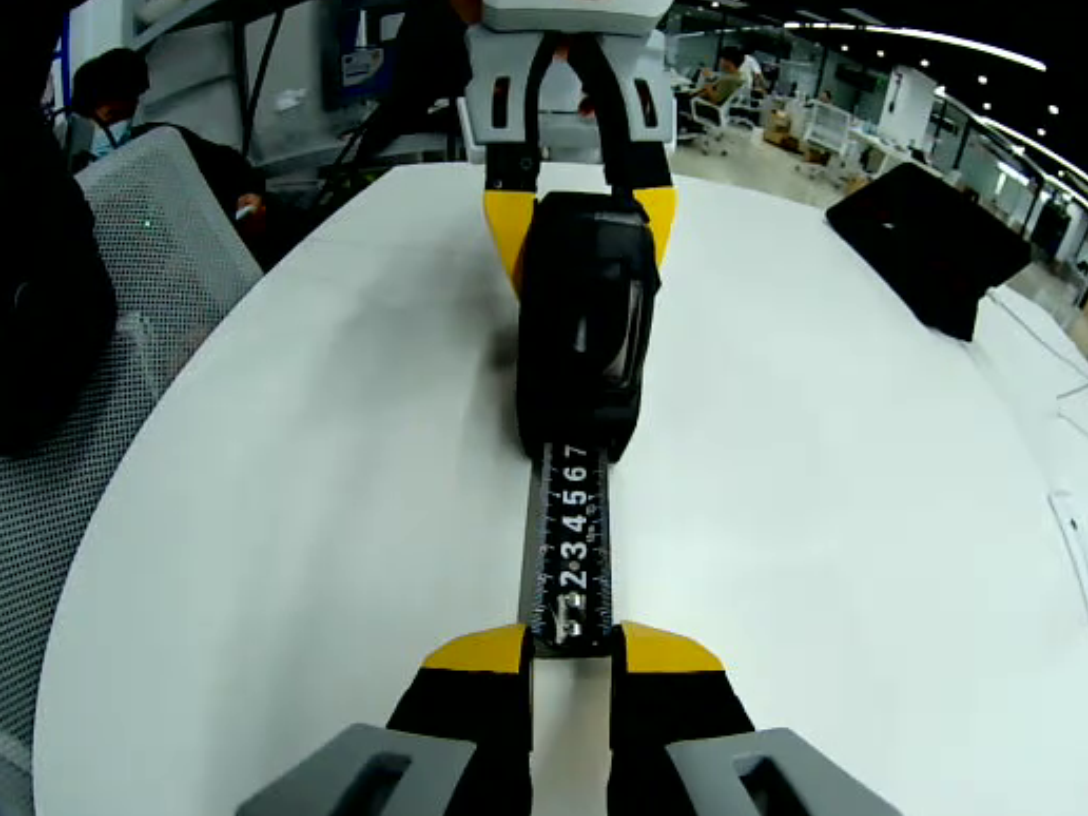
the tape measure at pixel [572, 570] measured width ... 2 centimeters.
